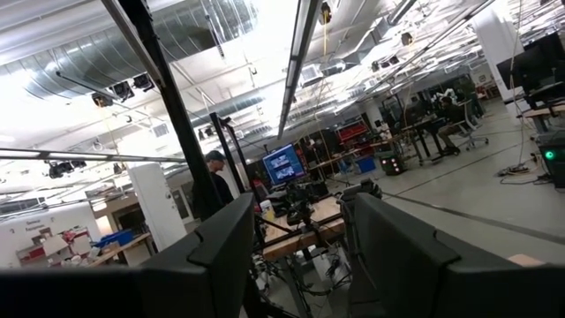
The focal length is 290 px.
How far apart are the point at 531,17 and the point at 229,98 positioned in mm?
4834

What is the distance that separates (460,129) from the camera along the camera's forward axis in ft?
18.153

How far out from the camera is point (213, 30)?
2522mm

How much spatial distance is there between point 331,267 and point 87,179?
4.826 metres

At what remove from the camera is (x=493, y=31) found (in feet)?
14.850

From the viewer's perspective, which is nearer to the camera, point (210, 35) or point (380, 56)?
point (210, 35)

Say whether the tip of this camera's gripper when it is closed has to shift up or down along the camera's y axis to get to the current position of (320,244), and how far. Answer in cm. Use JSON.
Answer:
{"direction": "down", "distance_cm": 58.6}

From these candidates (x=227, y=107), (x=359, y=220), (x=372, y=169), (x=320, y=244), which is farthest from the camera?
(x=372, y=169)

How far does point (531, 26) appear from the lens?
417.4cm

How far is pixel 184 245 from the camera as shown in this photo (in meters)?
0.065

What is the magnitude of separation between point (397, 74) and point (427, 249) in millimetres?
6212

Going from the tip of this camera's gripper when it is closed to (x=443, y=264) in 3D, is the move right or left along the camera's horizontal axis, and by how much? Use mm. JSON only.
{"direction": "right", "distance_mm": 23}

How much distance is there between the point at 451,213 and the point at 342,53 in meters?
3.516

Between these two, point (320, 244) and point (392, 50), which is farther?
point (392, 50)

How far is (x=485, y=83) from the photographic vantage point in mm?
5395

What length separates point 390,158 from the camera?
606.1 centimetres

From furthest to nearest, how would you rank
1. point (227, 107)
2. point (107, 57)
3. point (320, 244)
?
point (227, 107) > point (107, 57) > point (320, 244)

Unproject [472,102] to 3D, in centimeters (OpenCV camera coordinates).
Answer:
(367.5, -104.0, 545.0)

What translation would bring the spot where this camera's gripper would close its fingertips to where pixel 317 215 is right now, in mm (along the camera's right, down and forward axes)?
(289, 467, 2262)

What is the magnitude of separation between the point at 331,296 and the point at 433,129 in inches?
178.00

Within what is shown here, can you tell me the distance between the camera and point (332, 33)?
4.714 metres

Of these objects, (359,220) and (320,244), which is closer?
(359,220)

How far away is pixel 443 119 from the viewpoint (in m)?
5.601

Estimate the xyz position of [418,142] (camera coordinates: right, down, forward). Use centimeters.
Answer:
(280.3, -27.8, 580.7)

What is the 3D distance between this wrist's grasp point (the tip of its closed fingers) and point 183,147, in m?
0.631

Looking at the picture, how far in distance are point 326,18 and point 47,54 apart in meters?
2.852

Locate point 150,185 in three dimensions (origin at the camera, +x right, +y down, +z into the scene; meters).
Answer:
(-2.560, 0.580, 5.599)
